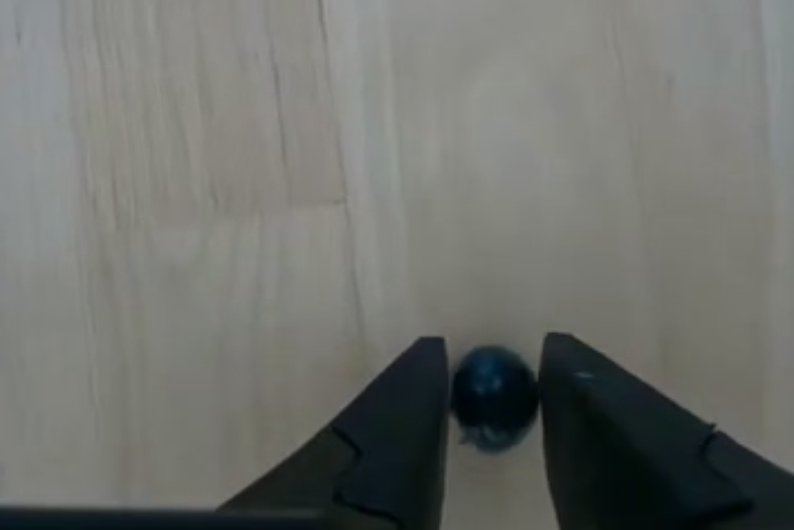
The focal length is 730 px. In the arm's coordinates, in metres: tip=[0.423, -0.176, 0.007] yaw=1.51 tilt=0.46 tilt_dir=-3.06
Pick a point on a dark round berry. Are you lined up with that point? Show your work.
Dark round berry: at (492, 394)
Spot straight below the gripper: (477, 371)
Error right in the picture ≈ 0.002 m
Error up in the picture ≈ -0.004 m
Picture right, in the arm's axes = (cos(yaw), sin(yaw)) = (cos(1.51), sin(1.51)) = (0.061, 0.998)
Picture up, in the arm's axes = (-sin(yaw), cos(yaw)) = (-0.998, 0.061)
Move = error right × picture right + error up × picture up = 0.002 × (0.061, 0.998) + (-0.004) × (-0.998, 0.061) = (0.004, 0.002) m
Goal = tip + move = (0.423, -0.176) + (0.004, 0.002) = (0.427, -0.174) m
Length of the move = √(0.004² + 0.002²) = 0.004 m
Lined up (within 0.02 m)? 0.004 < 0.02, so yes
